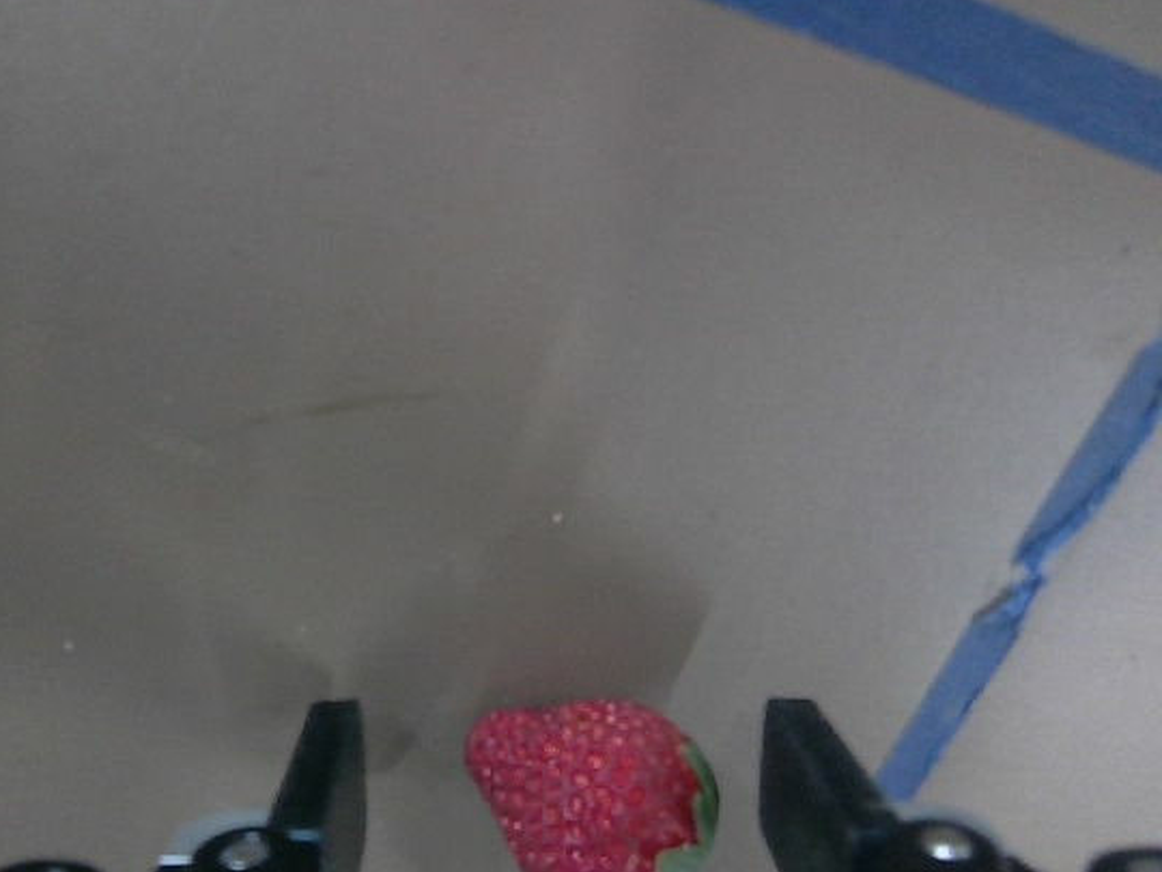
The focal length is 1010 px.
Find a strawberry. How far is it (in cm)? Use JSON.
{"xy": [599, 791], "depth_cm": 13.9}
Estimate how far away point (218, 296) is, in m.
0.122
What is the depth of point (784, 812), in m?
0.136
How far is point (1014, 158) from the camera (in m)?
0.127
